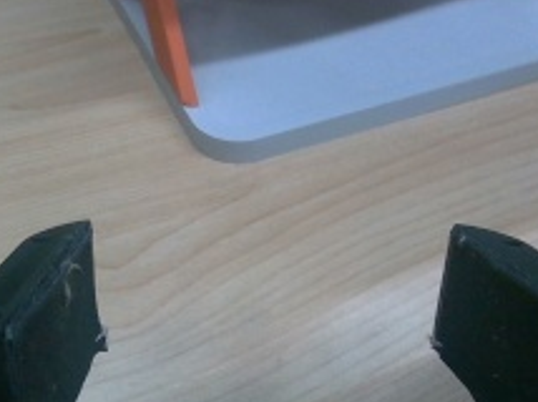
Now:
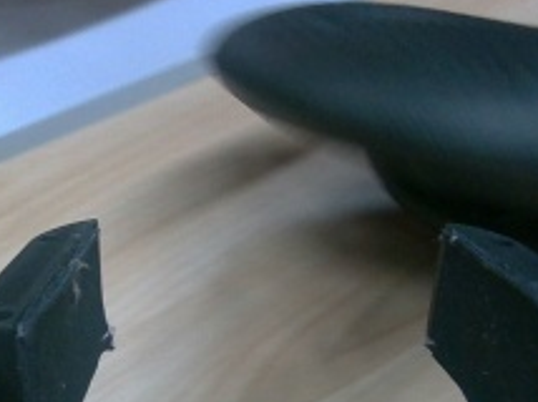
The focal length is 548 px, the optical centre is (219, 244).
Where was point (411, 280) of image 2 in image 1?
out of view
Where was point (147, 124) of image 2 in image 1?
[396, 147]
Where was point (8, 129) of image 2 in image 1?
[265, 132]
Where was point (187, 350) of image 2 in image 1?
[461, 398]
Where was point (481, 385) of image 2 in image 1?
on the gripper
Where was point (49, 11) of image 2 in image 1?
[290, 13]
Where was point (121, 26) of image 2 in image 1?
[366, 39]
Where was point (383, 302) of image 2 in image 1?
out of view
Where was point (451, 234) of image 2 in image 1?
on the gripper
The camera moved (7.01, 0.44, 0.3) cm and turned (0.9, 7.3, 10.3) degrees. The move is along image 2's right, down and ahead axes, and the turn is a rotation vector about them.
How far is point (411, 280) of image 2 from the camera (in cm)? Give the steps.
Same point in image 1: out of view, so can't triangulate
Depth by eye ≈ 18.5 cm
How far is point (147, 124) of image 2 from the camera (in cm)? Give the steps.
Same point in image 1: (396, 147)
Lens distortion: small
With the camera's turn undone = (396, 147) rotated by (-0.9, -7.3, -10.3) degrees = (303, 136)
Disparity in x = 303 − 147 = 156 px
Pixels from centre = 303 − 219 = 84 px
Depth = (focal length × move right − pixels from centre × move ahead) / disparity = (548 × 7.01 − 84 × 0.3) / 156 = (3841.48 − 25.2) / 156 = 3816.28 / 156 = 24.5 cm
